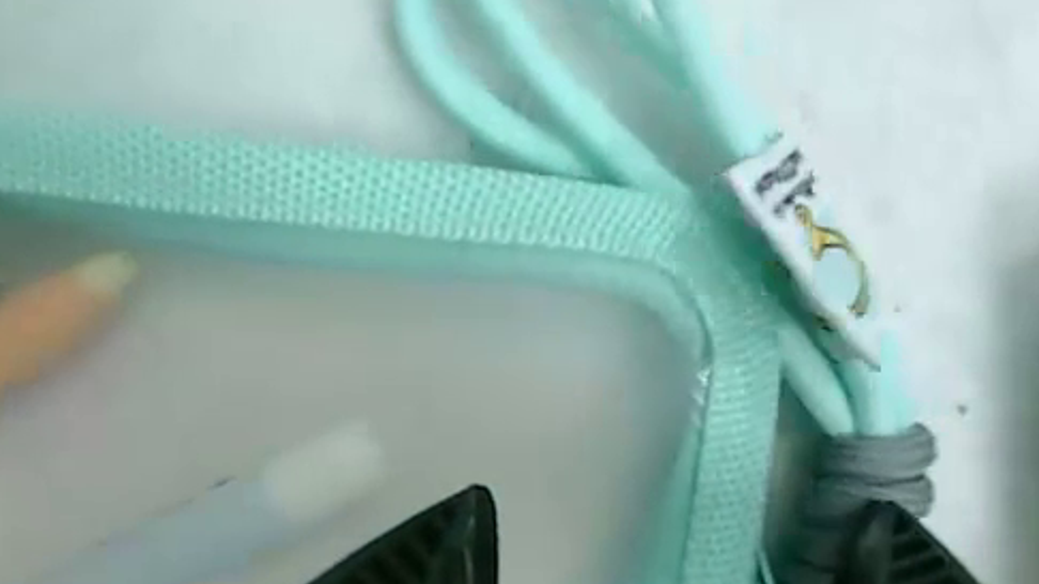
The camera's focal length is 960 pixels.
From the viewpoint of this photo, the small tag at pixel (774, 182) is 12.4 cm away.
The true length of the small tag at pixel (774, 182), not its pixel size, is 3.0 cm.
